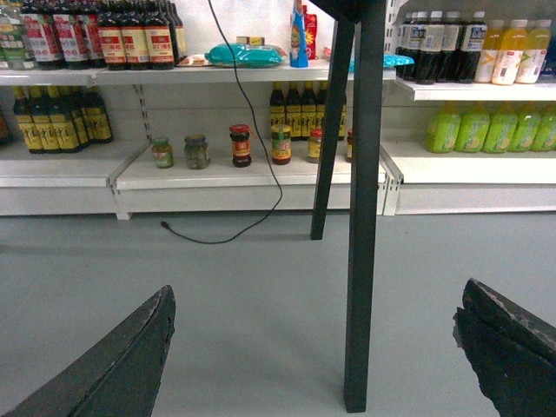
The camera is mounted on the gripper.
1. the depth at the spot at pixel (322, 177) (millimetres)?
About 942 millimetres.
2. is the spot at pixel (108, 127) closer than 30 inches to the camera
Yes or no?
No.
